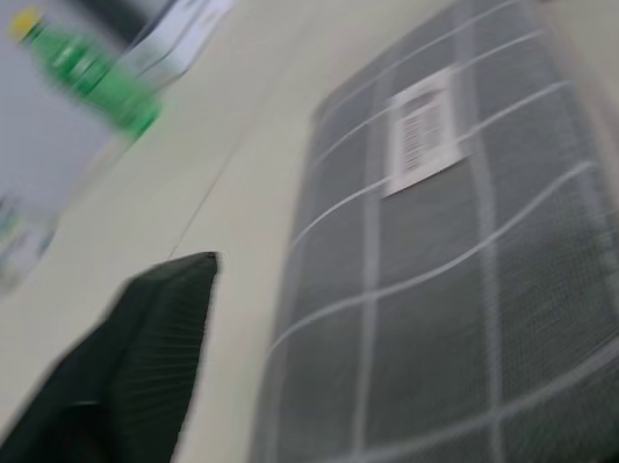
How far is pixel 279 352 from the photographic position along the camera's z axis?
0.485 feet

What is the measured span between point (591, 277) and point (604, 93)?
7.4 centimetres

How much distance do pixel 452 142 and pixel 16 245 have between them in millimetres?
487

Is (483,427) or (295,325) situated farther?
(295,325)

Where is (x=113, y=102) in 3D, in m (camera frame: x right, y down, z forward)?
(-0.204, -0.134, 0.481)

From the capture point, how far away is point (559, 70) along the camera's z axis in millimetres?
132

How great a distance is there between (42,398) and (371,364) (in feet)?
0.235

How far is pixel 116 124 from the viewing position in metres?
0.494

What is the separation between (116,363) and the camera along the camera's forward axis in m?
0.065

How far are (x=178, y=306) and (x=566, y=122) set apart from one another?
107 millimetres

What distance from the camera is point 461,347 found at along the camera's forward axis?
0.096 metres

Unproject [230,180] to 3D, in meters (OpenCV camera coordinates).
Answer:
(-0.050, -0.033, 0.293)

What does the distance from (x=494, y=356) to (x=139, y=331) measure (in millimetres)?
65

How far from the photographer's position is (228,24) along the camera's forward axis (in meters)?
0.536

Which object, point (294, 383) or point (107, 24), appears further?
point (107, 24)

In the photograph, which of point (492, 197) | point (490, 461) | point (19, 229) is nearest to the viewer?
point (490, 461)

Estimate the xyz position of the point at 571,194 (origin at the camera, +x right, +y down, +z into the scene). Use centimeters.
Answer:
(5.7, -0.8, 9.6)

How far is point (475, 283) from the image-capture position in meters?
0.103

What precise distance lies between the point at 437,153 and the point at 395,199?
0.019 metres

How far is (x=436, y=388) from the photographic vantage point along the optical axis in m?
0.095

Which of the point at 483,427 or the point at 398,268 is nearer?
the point at 483,427

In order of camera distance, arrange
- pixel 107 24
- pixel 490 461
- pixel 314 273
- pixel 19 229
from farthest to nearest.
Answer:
pixel 107 24 → pixel 19 229 → pixel 314 273 → pixel 490 461

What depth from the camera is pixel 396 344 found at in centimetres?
11.1
